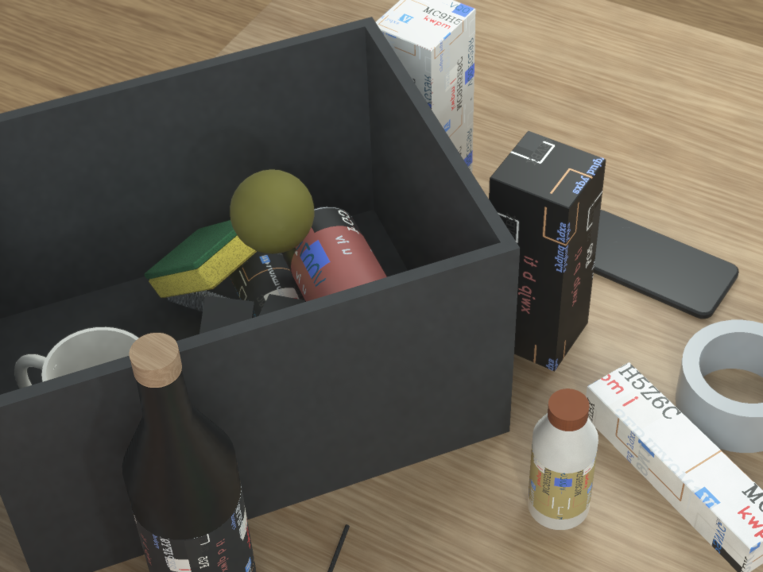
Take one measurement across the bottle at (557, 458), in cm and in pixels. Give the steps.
Physical size ~ 4.8 cm
Endpoints: (530, 456), (595, 461)
Size in pixels = sqrt((595 - 530)**2 + (461 - 456)**2) = 65 px
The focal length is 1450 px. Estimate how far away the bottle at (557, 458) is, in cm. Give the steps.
Distance from the camera = focal length * physical size / size in pixels = 1450 * 4.8 / 65 = 107.1 cm
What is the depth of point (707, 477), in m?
1.123
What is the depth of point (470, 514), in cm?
115.5
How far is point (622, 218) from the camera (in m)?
1.376
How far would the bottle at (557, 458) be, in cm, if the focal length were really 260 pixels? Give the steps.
Distance from the camera = focal length * physical size / size in pixels = 260 * 4.8 / 65 = 19.2 cm
